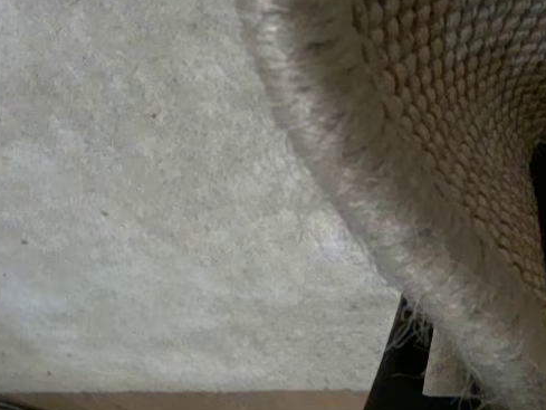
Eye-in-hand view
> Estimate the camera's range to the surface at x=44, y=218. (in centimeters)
That's 50.8 cm.
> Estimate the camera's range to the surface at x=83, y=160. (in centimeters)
That's 43.6 cm.
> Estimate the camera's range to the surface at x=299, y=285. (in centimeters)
That's 46.0 cm.
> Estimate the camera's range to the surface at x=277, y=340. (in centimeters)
That's 53.4 cm.
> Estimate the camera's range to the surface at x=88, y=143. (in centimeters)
That's 42.0 cm.
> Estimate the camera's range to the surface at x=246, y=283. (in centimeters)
That's 48.2 cm.
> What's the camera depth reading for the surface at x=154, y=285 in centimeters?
Somewhere near 53.2 cm.
